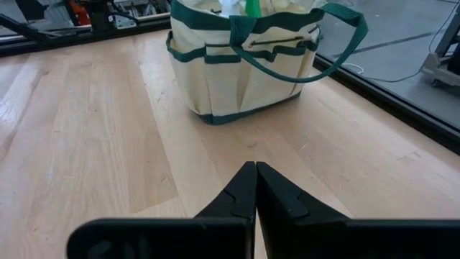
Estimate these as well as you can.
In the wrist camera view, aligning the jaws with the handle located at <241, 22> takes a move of 1 millimetre left and 74 millimetres up.
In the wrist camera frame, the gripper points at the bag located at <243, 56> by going up.
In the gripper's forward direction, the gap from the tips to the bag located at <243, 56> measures 131 millimetres.
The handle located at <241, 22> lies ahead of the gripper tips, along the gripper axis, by 136 millimetres.
